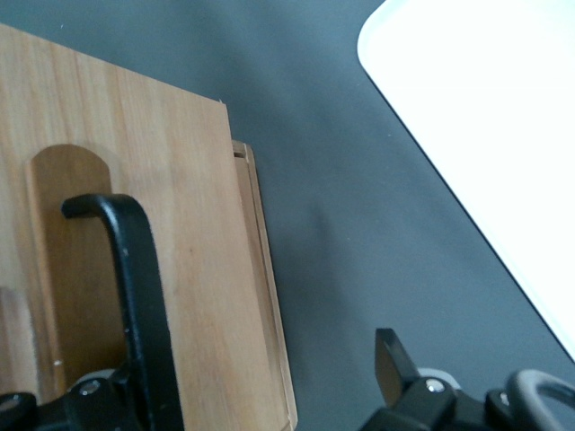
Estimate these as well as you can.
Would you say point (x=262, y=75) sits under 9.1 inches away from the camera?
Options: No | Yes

No

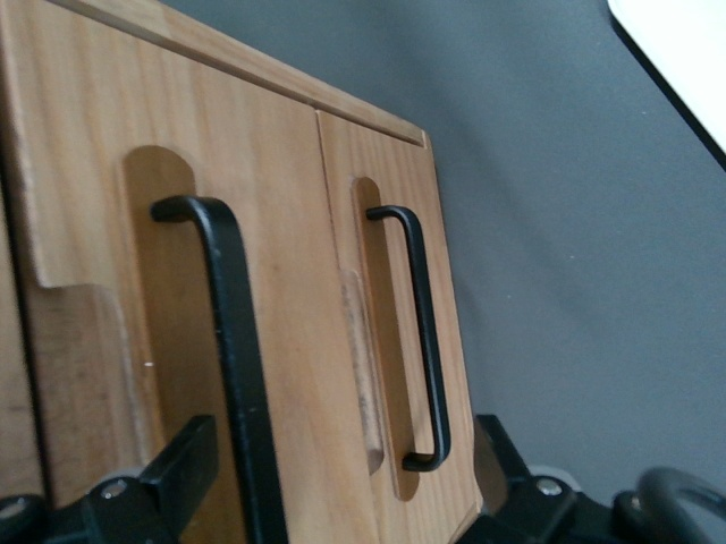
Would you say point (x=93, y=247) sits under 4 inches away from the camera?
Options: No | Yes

No

